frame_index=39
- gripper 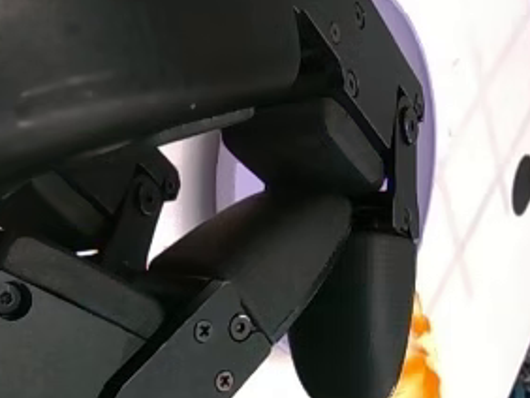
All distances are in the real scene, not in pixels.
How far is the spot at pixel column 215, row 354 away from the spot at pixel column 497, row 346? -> roughly 68.5 cm
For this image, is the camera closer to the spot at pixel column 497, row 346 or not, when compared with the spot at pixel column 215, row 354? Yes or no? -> No
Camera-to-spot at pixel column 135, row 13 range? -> I'd say 7.4 cm.
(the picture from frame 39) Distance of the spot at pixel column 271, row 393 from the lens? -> It's 41.9 cm away.
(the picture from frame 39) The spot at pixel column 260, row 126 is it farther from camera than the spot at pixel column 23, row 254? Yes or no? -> Yes
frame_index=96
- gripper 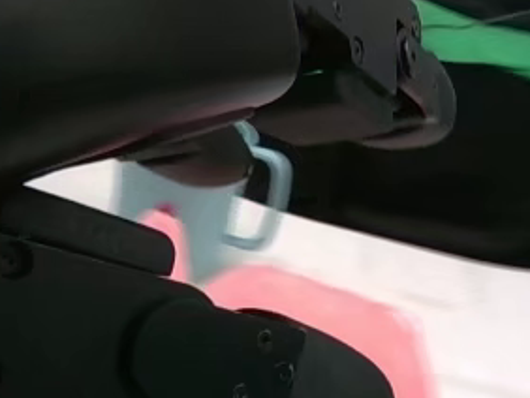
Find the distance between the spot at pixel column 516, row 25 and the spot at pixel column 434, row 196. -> Around 30.5 cm.
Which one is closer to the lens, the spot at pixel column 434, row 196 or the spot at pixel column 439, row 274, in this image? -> The spot at pixel column 439, row 274 is the nearer one.
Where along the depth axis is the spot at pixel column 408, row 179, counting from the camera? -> 93.1 cm or so.
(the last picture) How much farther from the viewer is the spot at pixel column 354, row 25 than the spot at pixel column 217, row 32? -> The spot at pixel column 354, row 25 is 4.7 cm farther back.
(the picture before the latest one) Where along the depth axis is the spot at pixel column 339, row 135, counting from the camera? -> Approximately 12.4 cm.
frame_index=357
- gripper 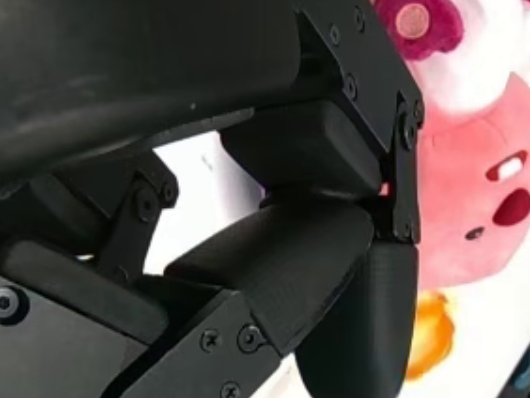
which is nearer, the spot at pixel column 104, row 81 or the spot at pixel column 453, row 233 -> Pretty sure it's the spot at pixel column 104, row 81.
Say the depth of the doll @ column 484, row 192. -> Roughly 34.3 cm.
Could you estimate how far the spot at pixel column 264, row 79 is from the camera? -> It's roughly 8.8 cm from the lens.
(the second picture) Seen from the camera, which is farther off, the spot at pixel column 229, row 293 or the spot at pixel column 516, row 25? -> The more distant is the spot at pixel column 516, row 25.
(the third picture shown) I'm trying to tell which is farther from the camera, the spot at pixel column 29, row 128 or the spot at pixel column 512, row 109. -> the spot at pixel column 512, row 109
